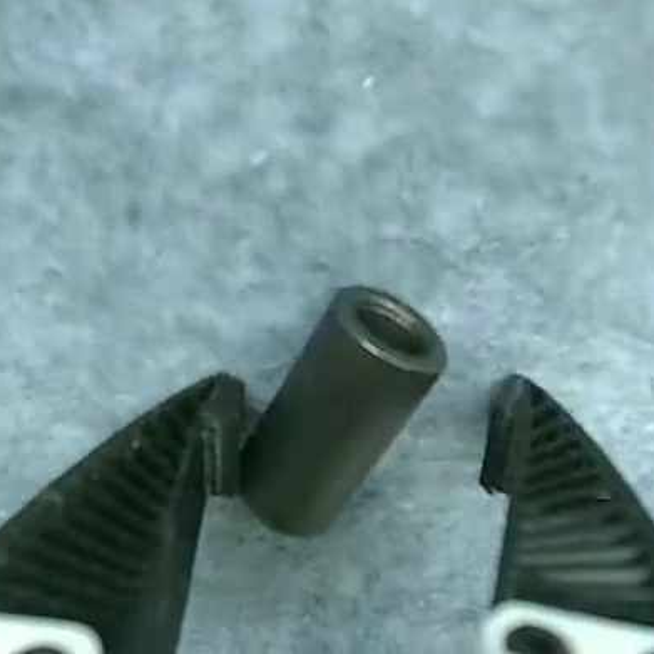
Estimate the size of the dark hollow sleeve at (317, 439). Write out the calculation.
Real size ≈ 3.8 cm
Endpoints: (263, 521), (407, 305)
Apparent size = √((407 - 263)² + (521 - 305)²) = 260 px
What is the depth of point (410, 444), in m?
0.124
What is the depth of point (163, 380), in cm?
11.4
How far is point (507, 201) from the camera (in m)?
0.102
